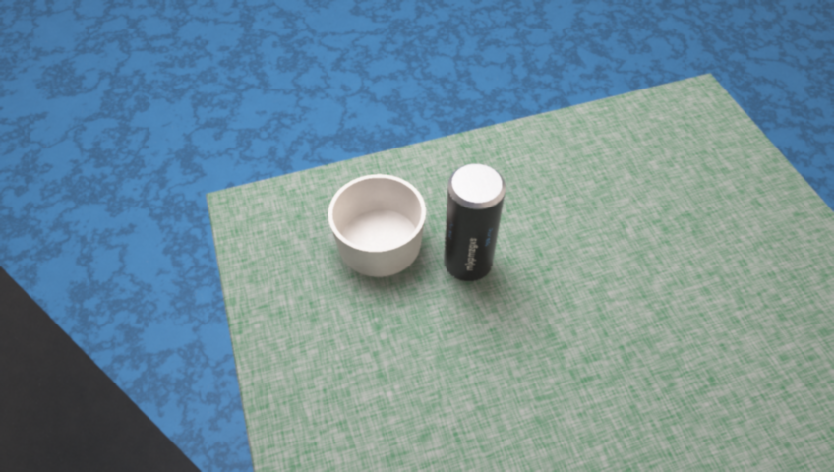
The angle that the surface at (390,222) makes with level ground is 0°.
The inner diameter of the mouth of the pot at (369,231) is 93mm.
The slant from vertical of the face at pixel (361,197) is 5°.
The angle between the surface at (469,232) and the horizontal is 90°.
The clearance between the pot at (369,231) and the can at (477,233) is 24mm.
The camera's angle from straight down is 35°.
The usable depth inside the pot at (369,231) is 52mm.
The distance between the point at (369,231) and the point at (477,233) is 156mm.
